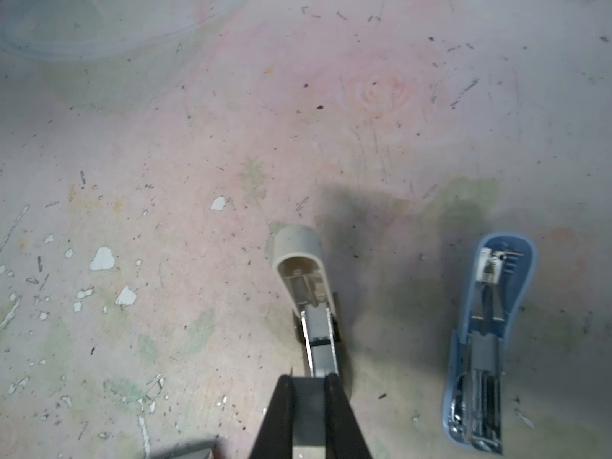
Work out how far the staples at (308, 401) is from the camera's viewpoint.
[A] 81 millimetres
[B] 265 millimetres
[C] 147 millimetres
A
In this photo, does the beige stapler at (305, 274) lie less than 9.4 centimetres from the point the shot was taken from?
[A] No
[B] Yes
A
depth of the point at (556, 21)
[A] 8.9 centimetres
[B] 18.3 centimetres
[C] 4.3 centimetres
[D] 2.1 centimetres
B
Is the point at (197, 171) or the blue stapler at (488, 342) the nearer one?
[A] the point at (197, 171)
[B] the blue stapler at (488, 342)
B
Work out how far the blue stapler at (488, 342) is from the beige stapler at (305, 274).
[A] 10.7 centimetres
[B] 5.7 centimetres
A
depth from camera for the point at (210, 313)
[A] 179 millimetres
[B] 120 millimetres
A
